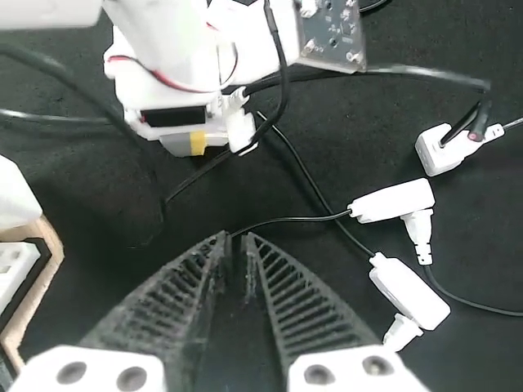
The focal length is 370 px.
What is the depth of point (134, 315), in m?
0.09
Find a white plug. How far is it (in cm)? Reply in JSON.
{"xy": [423, 310], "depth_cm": 24.3}
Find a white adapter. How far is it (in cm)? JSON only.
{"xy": [402, 199], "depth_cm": 26.0}
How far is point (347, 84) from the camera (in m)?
0.30
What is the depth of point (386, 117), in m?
0.30
